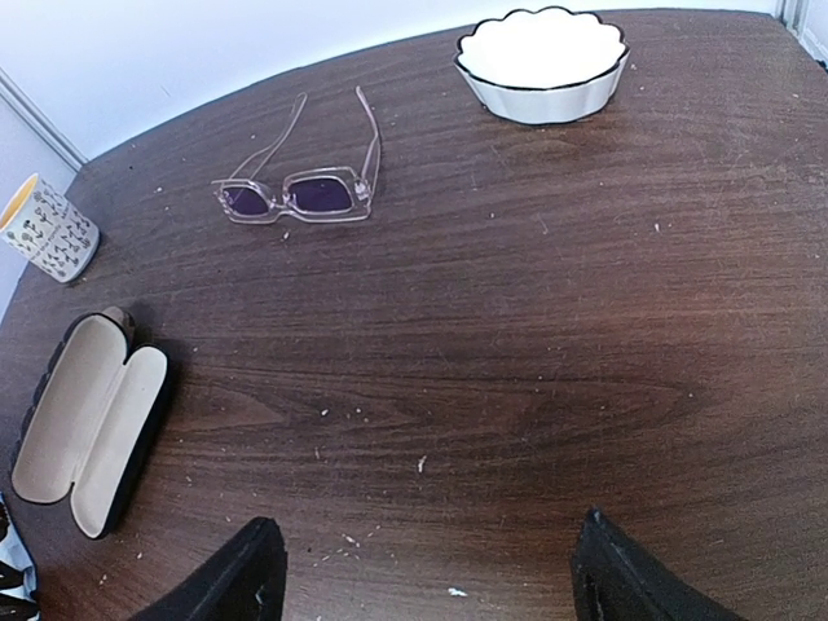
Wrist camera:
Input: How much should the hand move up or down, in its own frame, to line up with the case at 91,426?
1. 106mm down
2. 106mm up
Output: 1. 106mm down
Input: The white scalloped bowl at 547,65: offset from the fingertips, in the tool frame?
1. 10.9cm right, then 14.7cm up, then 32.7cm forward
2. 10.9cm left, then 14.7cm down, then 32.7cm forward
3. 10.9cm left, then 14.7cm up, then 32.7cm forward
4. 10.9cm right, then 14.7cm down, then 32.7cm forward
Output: 1. 10.9cm right, then 14.7cm up, then 32.7cm forward
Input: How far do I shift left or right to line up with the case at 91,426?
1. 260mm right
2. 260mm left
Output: 2. 260mm left
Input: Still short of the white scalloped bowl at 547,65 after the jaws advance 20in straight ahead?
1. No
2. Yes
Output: 1. No
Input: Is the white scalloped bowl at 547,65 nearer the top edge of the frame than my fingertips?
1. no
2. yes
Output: 2. yes
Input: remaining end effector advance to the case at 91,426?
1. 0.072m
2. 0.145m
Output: 2. 0.145m
